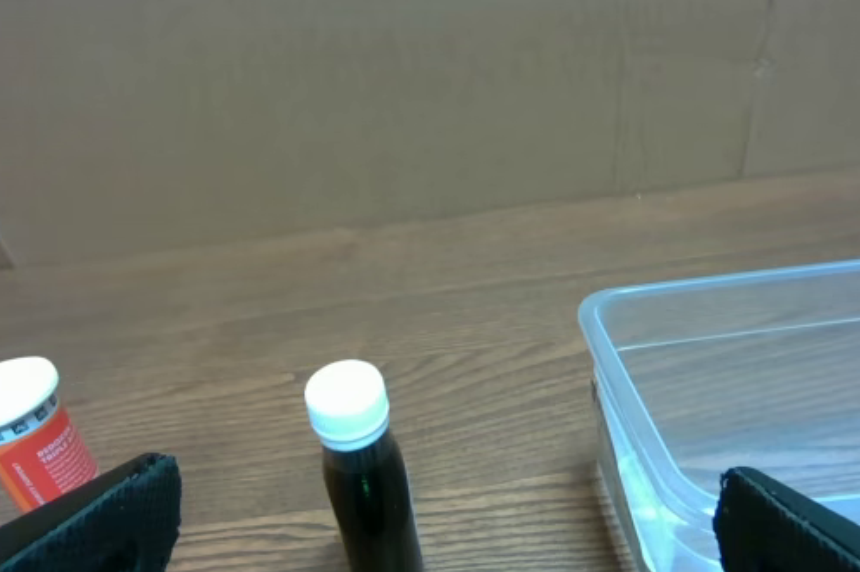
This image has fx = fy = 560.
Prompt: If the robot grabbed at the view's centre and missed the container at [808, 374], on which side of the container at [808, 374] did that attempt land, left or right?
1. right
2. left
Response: 2.

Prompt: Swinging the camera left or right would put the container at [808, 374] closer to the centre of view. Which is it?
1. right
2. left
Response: 1.

